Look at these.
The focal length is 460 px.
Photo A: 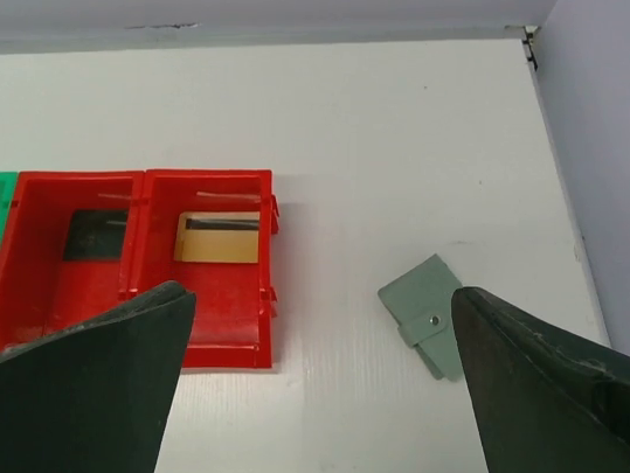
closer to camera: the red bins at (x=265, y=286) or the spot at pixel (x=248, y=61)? the red bins at (x=265, y=286)
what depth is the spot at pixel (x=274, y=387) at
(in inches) about 17.3 in
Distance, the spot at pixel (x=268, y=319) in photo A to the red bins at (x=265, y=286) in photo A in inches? about 1.1 in
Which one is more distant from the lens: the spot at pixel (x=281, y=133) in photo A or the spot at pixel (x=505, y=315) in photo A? the spot at pixel (x=281, y=133) in photo A
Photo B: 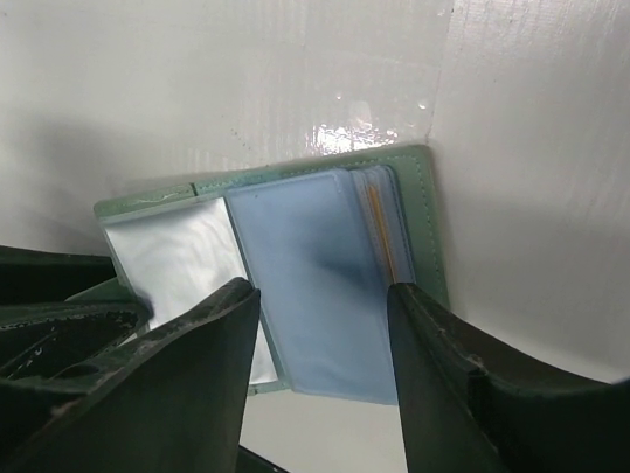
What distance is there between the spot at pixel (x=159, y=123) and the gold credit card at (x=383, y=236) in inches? about 4.5 in
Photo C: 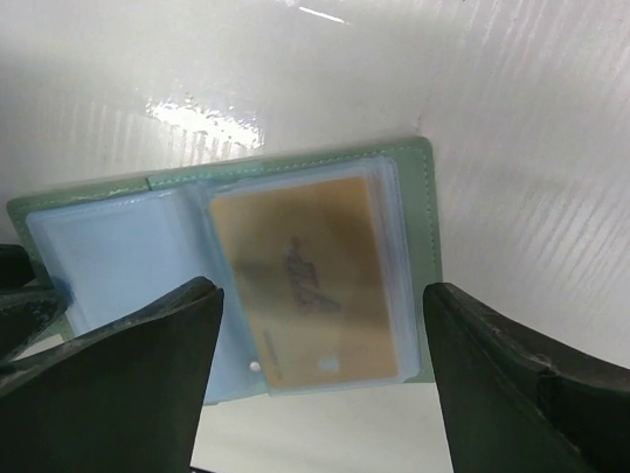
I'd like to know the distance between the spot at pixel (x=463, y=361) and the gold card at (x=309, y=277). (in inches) about 3.1 in
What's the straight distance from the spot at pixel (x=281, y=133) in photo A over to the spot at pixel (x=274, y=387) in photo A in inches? about 11.2 in
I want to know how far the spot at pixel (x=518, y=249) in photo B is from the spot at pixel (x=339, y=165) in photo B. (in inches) about 2.7 in
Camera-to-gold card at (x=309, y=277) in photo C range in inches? about 6.8 in
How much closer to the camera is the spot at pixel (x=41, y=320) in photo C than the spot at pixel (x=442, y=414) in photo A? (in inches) 10.1 in
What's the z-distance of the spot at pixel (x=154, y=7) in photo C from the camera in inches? about 5.7 in
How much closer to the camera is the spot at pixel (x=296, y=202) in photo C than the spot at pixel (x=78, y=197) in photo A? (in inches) 11.8 in
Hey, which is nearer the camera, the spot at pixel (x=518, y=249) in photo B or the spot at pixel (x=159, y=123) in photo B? the spot at pixel (x=518, y=249) in photo B
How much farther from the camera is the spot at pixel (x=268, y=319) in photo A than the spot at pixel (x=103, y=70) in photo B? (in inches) 7.3 in
